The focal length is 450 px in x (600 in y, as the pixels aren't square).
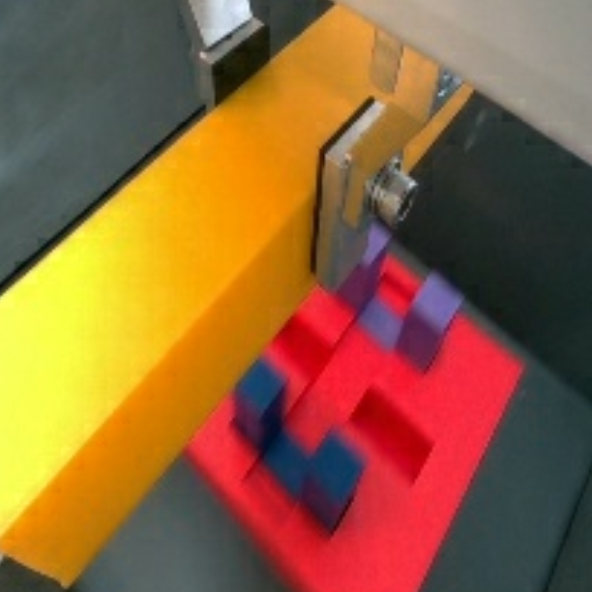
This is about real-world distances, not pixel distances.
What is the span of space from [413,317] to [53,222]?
1.315 ft

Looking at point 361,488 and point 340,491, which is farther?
point 361,488

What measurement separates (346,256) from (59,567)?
10.4 centimetres

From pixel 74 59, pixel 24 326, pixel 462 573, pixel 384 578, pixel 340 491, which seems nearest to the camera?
pixel 24 326

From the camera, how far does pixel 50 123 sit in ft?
1.629

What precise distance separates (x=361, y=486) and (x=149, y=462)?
25.8 centimetres

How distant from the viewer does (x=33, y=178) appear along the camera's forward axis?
48.6cm

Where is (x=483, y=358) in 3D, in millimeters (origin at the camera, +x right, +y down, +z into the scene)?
(164, 41, 409)

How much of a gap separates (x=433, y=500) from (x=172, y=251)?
29.9 cm

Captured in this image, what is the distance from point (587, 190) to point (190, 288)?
365 millimetres

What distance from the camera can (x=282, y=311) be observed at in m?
0.151

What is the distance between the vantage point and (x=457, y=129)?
419 millimetres

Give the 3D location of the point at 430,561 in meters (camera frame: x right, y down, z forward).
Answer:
(0.098, 0.145, 0.332)

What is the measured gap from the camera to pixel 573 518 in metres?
0.409

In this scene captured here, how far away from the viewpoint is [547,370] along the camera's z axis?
1.541 feet

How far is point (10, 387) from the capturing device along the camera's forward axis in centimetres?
10.0

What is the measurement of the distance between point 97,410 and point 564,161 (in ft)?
1.267

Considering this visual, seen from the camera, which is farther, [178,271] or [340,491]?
[340,491]

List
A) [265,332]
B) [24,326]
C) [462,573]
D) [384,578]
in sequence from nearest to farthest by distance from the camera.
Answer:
[24,326], [265,332], [384,578], [462,573]

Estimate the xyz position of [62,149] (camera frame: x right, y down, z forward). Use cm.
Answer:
(-27.0, -12.7, 50.4)

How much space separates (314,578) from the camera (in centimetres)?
32.2

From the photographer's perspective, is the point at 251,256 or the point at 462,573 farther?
the point at 462,573

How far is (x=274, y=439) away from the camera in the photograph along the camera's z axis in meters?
0.374
